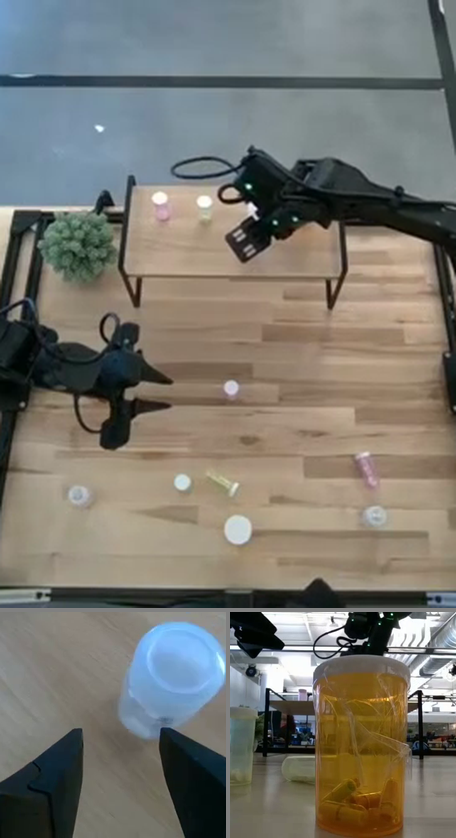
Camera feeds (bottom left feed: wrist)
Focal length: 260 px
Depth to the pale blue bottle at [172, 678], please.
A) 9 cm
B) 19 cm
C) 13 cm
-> A
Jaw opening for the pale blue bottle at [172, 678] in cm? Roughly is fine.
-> 3 cm
